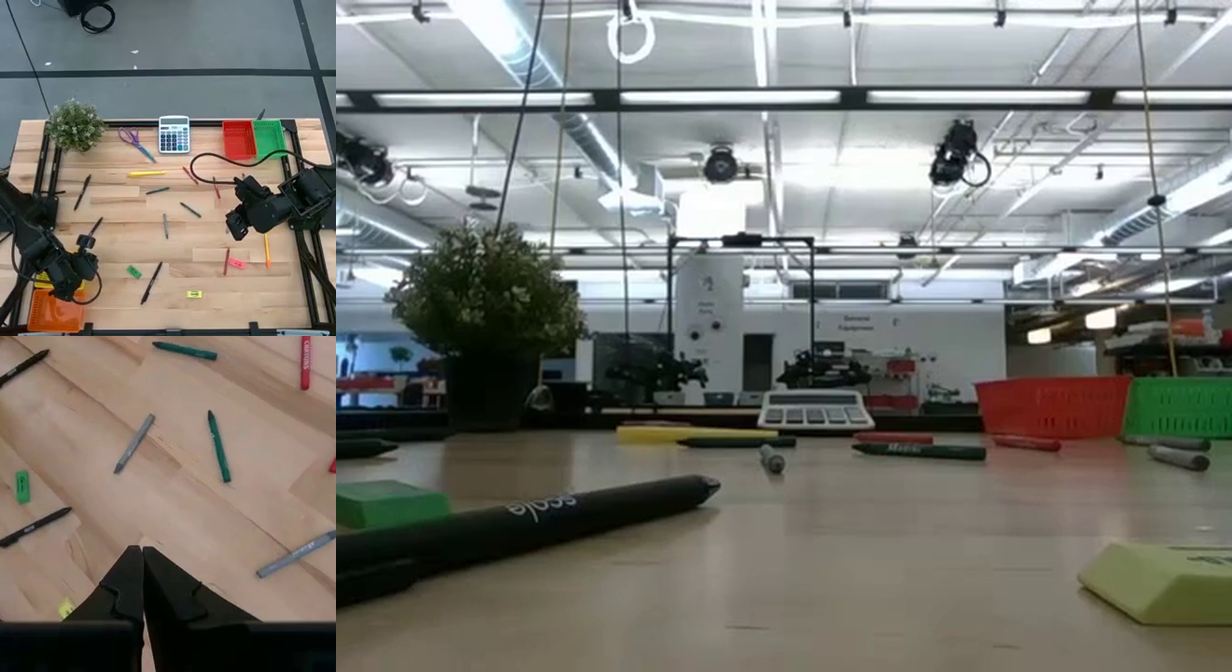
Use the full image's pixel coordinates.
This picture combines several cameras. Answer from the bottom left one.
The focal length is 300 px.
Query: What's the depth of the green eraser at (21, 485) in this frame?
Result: The green eraser at (21, 485) sits about 425mm away.
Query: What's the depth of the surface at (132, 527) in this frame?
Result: The surface at (132, 527) sits about 377mm away.
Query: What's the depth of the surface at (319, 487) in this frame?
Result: The surface at (319, 487) sits about 333mm away.
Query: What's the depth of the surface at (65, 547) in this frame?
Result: The surface at (65, 547) sits about 396mm away.
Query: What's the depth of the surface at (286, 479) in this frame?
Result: The surface at (286, 479) sits about 342mm away.
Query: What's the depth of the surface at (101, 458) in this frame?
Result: The surface at (101, 458) sits about 401mm away.
